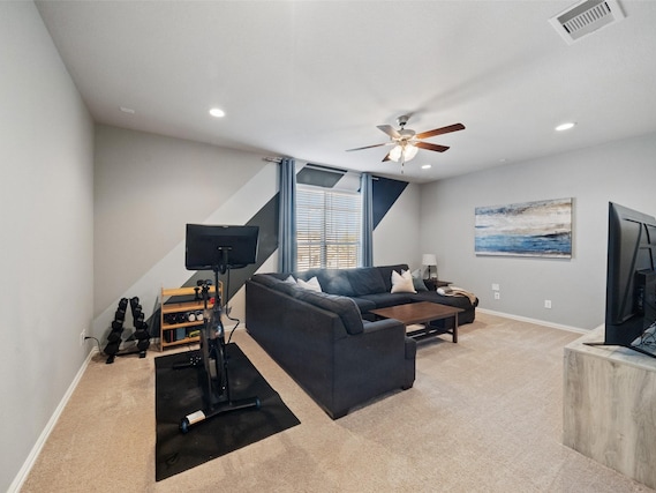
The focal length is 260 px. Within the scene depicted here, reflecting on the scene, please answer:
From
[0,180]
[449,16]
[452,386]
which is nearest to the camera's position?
[0,180]

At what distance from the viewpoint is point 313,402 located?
6.98 ft

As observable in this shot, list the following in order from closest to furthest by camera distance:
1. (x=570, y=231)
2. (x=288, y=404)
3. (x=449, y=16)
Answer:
(x=449, y=16) → (x=288, y=404) → (x=570, y=231)

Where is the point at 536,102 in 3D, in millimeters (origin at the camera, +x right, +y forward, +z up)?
(2037, 2744, 1420)

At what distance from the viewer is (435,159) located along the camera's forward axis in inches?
179

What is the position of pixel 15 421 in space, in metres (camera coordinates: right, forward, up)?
(-1.62, 1.26, -0.91)

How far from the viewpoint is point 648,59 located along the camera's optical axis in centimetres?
214

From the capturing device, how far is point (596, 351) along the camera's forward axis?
1.69 metres

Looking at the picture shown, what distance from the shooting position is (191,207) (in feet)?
11.7

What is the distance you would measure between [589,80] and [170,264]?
4.78 meters

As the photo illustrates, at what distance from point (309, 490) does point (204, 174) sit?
3647 millimetres

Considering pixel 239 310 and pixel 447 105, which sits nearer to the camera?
pixel 447 105

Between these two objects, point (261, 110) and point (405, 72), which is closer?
point (405, 72)

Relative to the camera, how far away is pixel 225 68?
208 centimetres

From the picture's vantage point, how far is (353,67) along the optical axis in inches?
83.8

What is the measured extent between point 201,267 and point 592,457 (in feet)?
9.33

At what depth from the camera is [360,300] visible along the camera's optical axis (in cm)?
414

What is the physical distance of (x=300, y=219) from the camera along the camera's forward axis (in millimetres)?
4733

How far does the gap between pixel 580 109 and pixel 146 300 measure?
17.7ft

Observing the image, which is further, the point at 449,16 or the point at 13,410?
the point at 449,16

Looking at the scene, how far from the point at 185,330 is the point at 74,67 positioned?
9.11 feet

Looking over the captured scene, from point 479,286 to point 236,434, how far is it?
4984mm

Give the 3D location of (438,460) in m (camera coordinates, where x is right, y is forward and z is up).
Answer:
(0.65, 1.62, -1.27)
